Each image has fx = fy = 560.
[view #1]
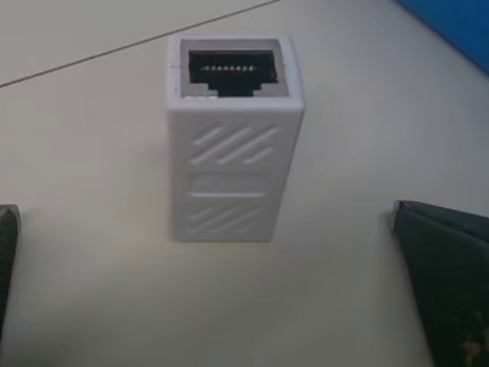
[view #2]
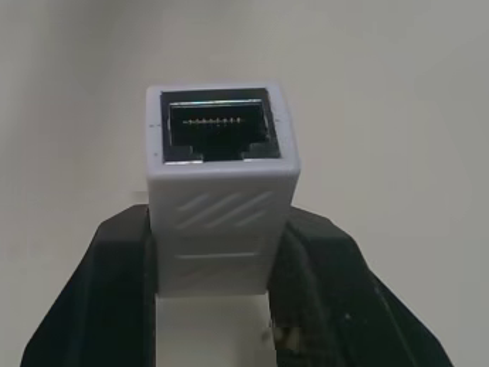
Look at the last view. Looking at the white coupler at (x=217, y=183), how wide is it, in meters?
0.020 m

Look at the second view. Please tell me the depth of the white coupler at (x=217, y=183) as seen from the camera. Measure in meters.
0.077 m from the camera.

